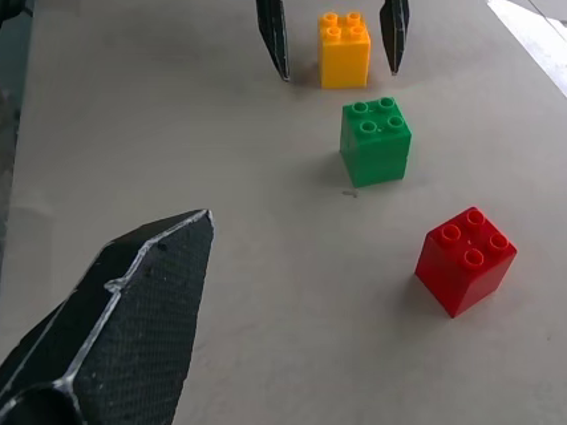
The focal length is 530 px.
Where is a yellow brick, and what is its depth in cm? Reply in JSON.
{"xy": [343, 33], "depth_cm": 33.1}
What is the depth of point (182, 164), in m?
0.300
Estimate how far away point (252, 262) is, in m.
0.262
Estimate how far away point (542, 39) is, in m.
0.413
